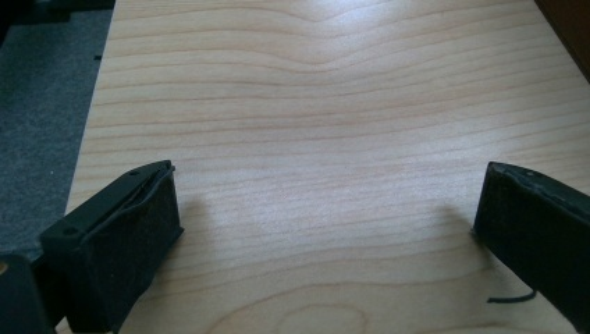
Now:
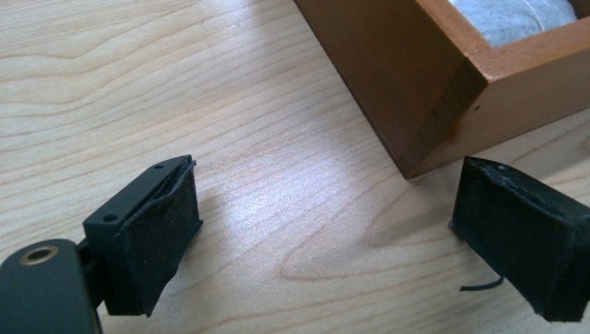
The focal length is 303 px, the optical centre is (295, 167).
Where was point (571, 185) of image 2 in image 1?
out of view
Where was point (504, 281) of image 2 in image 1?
on the gripper
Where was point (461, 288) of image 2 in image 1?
moved
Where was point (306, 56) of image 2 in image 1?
[559, 72]
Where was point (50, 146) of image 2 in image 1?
[299, 103]
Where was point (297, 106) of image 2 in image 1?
[550, 123]
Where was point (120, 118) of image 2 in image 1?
[365, 92]
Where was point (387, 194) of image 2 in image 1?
out of view
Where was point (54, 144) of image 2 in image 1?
[303, 101]
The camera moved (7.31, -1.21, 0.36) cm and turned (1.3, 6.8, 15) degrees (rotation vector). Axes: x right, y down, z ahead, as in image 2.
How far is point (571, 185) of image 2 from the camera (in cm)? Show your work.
Same point in image 1: out of view, so can't triangulate
Depth by eye ≈ 10.4 cm
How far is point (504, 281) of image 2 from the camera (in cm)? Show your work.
Same point in image 1: it moves with the camera, so can't triangulate
Depth by eye ≈ 9.0 cm
